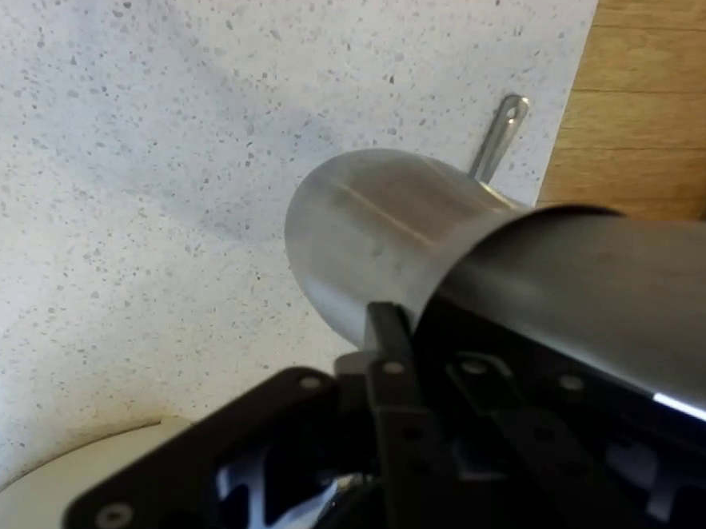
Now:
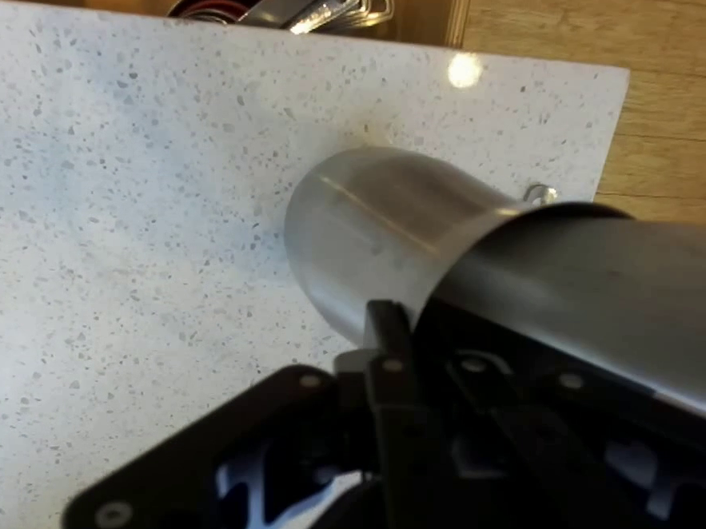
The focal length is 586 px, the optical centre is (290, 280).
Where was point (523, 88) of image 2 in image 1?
[498, 1]
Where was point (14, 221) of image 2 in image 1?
[28, 148]
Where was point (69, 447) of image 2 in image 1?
[94, 349]
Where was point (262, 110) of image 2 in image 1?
[250, 34]
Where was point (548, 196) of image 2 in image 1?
[522, 105]
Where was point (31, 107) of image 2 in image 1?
[35, 40]
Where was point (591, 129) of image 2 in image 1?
[563, 39]
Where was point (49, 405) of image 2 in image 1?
[73, 313]
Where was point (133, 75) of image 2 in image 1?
[127, 4]
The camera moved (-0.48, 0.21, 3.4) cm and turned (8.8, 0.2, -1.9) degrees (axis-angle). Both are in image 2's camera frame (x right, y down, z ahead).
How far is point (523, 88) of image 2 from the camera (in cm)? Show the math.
Match in image 1: (498, 1)
Lens distortion: small
Corrected for the turn = (498, 1) rotated by (-8.8, -0.2, 1.9) degrees = (491, 111)
Disparity in x = 491 - 523 = -32 px
Pixels from centre = 491 - 290 = 201 px
Depth = (focal length · move right - pixels from centre · move ahead) / disparity = (586 · (-0.48) - 201 · 3.4) / (-32) = (-281.28 - 683.4) / (-32) = -964.68 / (-32) = 30.1 cm
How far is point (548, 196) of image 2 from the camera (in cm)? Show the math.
Match in image 1: (522, 105)
Lens distortion: small
Corrected for the turn = (522, 105) rotated by (-8.8, -0.2, 1.9) degrees = (516, 207)
Disparity in x = 516 - 548 = -32 px
Pixels from centre = 516 - 290 = 226 px
Depth = (focal length · move right - pixels from centre · move ahead) / disparity = (586 · (-0.48) - 226 · 3.4) / (-32) = (-281.28 - 768.4) / (-32) = -1049.68 / (-32) = 32.8 cm
